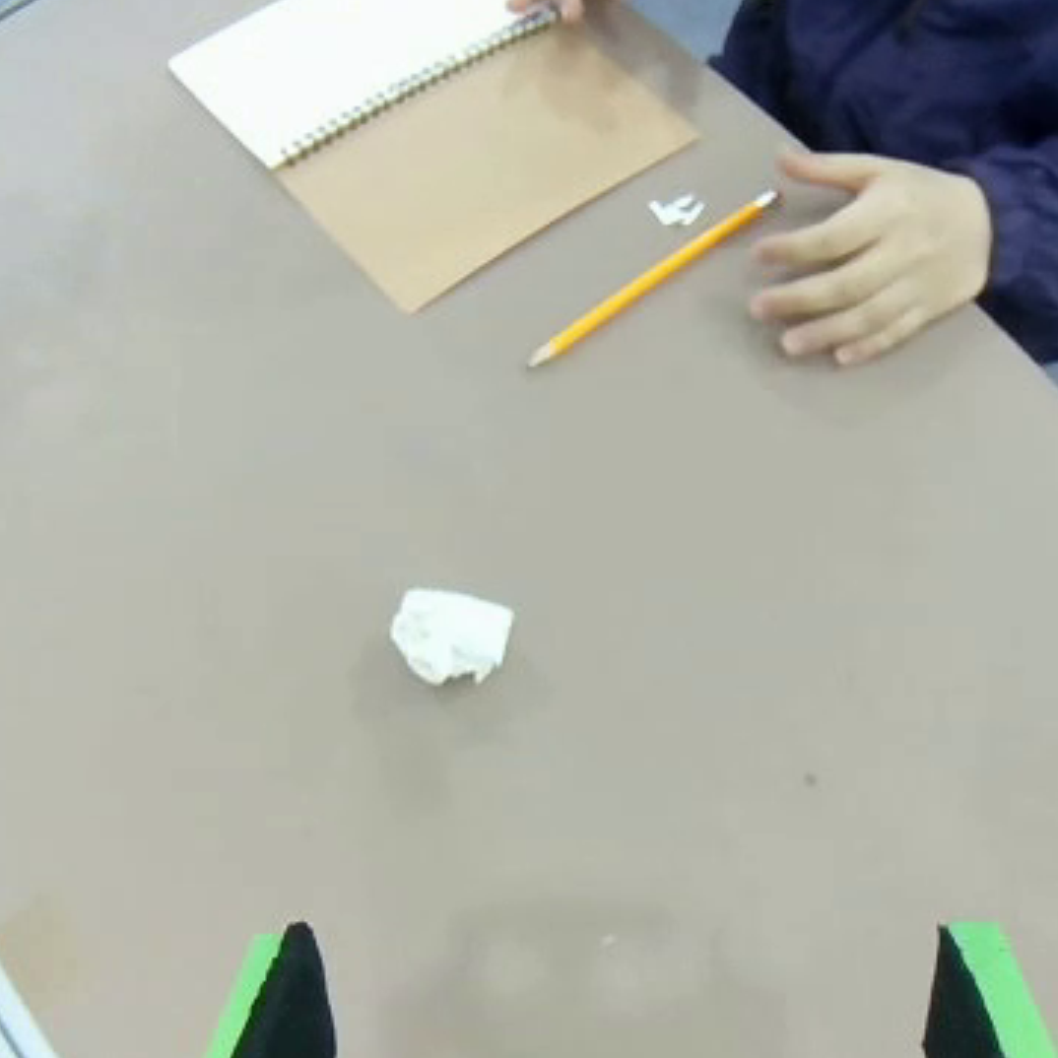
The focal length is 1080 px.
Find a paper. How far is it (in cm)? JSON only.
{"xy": [450, 633], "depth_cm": 46.4}
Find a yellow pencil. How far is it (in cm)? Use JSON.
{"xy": [746, 214], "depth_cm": 55.3}
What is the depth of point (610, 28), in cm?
60.2
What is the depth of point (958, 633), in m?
0.495
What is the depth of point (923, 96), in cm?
60.0
